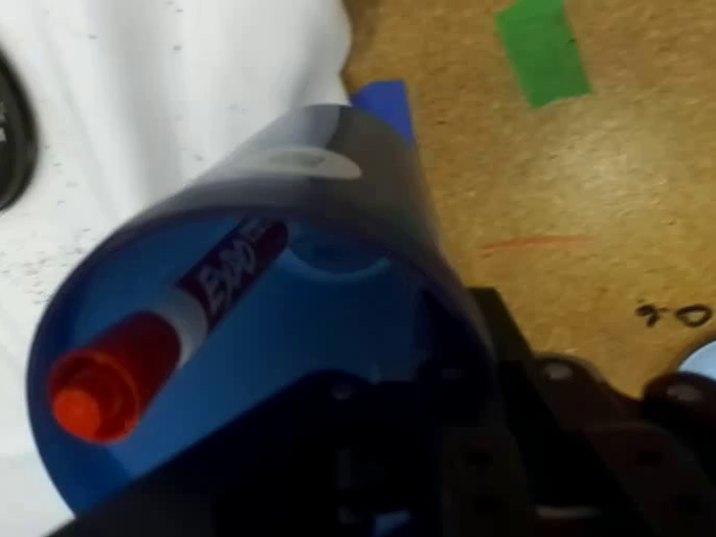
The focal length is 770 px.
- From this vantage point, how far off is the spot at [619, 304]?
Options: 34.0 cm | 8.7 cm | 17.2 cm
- 34.0 cm
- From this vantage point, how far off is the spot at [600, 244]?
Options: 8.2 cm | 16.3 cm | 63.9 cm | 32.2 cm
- 32.2 cm
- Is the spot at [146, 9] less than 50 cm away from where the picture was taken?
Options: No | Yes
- Yes
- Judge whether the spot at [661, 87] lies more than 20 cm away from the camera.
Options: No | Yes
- Yes
